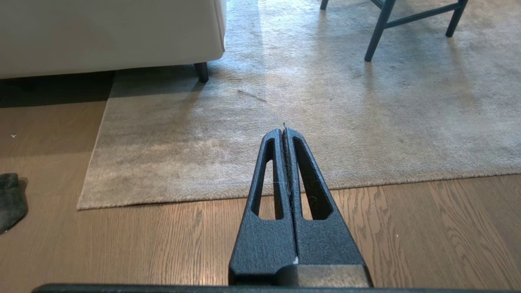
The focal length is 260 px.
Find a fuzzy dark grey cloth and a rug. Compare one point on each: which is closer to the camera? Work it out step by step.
Fuzzy dark grey cloth: pixel (13, 206), depth ≈ 70.6 cm
Rug: pixel (406, 118), depth ≈ 83.6 cm
Depths: 70.6 < 83.6
Answer: fuzzy dark grey cloth
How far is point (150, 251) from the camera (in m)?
0.658
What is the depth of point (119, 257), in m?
0.653
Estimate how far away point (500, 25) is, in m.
1.065
